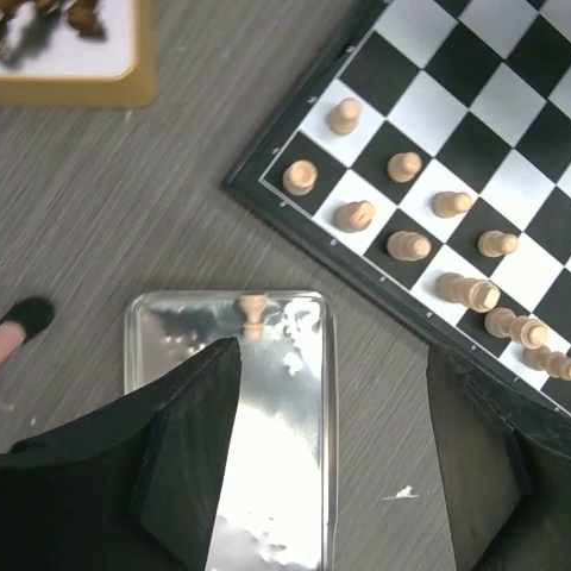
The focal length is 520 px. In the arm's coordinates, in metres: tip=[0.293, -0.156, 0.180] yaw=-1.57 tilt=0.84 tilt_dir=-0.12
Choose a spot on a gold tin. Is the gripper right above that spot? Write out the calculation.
Gold tin: pixel (14, 91)
Spot straight below the gripper: (296, 306)
Offset right in the image ≈ -0.140 m
Offset up in the image ≈ 0.110 m
Image right, in the arm's axes = (cos(yaw), sin(yaw)) = (cos(-1.57), sin(-1.57)) = (0.001, -1.000)
Image up, in the arm's axes = (-sin(yaw), cos(yaw)) = (1.000, 0.001)
Move = offset right × image right + offset up × image up = -0.140 × (0.001, -1.000) + 0.110 × (1.000, 0.001) = (0.110, 0.140) m
Goal = tip + move = (0.293, -0.156) + (0.110, 0.140) = (0.403, -0.016) m
Distance to move = √(0.110² + 0.140²) = 0.178 m
Lined up (within 0.02 m)? 0.178 ≥ 0.02, so no
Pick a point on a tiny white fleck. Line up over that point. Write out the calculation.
Tiny white fleck: pixel (405, 490)
Spot straight below the gripper: (296, 306)
Offset right in the image ≈ 0.072 m
Offset up in the image ≈ -0.122 m
Image right, in the arm's axes = (cos(yaw), sin(yaw)) = (cos(-1.57), sin(-1.57)) = (0.001, -1.000)
Image up, in the arm's axes = (-sin(yaw), cos(yaw)) = (1.000, 0.001)
Move = offset right × image right + offset up × image up = 0.072 × (0.001, -1.000) + (-0.122) × (1.000, 0.001) = (-0.122, -0.072) m
Goal = tip + move = (0.293, -0.156) + (-0.122, -0.072) = (0.171, -0.228) m
Distance to move = √((-0.122)² + (-0.072)²) = 0.142 m
Lined up before moving (within 0.02 m)? 0.142 ≥ 0.02, so no
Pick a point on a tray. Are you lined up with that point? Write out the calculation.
Tray: pixel (282, 476)
Spot straight below the gripper: (296, 306)
Offset right in the image ≈ -0.008 m
Offset up in the image ≈ -0.106 m
Image right, in the arm's axes = (cos(yaw), sin(yaw)) = (cos(-1.57), sin(-1.57)) = (0.001, -1.000)
Image up, in the arm's axes = (-sin(yaw), cos(yaw)) = (1.000, 0.001)
Move = offset right × image right + offset up × image up = -0.008 × (0.001, -1.000) + (-0.106) × (1.000, 0.001) = (-0.106, 0.008) m
Goal = tip + move = (0.293, -0.156) + (-0.106, 0.008) = (0.187, -0.148) m
Distance to move = √((-0.106)² + 0.008²) = 0.106 m
Lined up (within 0.02 m)? 0.106 ≥ 0.02, so no
